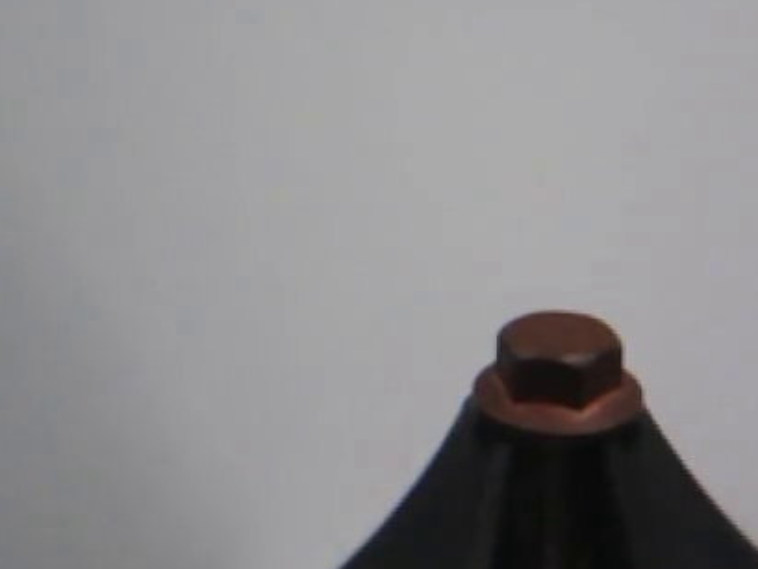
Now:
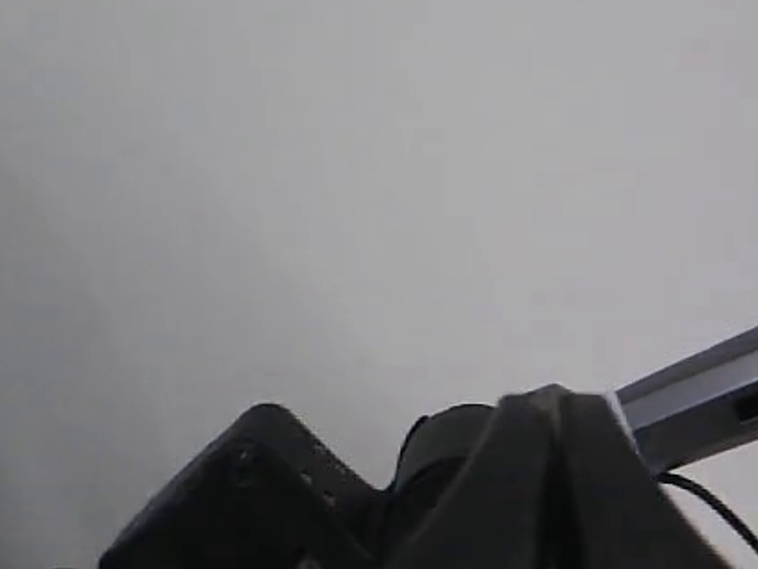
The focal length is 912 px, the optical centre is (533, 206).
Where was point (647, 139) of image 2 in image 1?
[497, 282]
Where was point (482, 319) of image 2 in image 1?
[300, 432]
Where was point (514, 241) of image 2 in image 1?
[349, 358]
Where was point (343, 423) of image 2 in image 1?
[127, 520]
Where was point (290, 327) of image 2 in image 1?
[91, 408]
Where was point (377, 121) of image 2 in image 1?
[234, 213]
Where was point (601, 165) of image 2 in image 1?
[449, 299]
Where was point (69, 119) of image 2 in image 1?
out of view
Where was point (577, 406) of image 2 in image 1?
on the gripper
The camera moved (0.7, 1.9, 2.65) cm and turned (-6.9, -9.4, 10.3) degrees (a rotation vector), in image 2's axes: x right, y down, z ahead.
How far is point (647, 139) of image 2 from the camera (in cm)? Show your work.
Same point in image 1: (497, 282)
Lens distortion: small
Without the rotation = (497, 282) rotated by (6.9, 9.4, -10.3) degrees = (651, 164)
Shift in y = 164 - 139 = 25 px
Pixels from centre = 164 - 206 = -42 px
Depth = (focal length * move down - pixels from centre * move ahead) / shift = (912 * 1.9 - (-42) * 2.65) / 25 = (1732.8 - (-111.3)) / 25 = 1844.1 / 25 = 73.8 cm
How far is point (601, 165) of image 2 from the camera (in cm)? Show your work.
Same point in image 1: (449, 299)
Lens distortion: small
Without the rotation = (449, 299) rotated by (6.9, 9.4, -10.3) degrees = (606, 189)
Shift in y = 189 - 165 = 24 px
Pixels from centre = 189 - 206 = -17 px
Depth = (focal length * move down - pixels from centre * move ahead) / shift = (912 * 1.9 - (-17) * 2.65) / 24 = (1732.8 - (-45.05)) / 24 = 1777.85 / 24 = 74.1 cm
